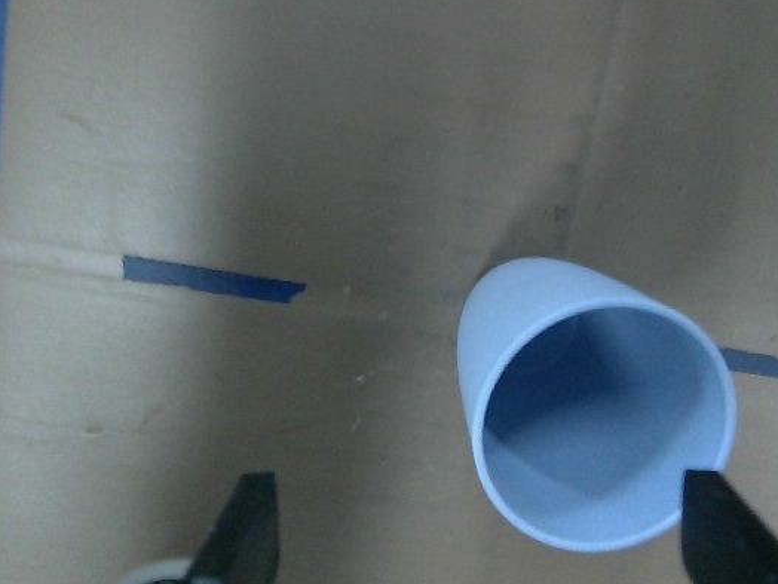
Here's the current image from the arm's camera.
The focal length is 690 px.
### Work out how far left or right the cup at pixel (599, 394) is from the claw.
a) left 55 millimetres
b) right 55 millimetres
b

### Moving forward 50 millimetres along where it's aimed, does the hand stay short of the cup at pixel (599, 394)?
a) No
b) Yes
b

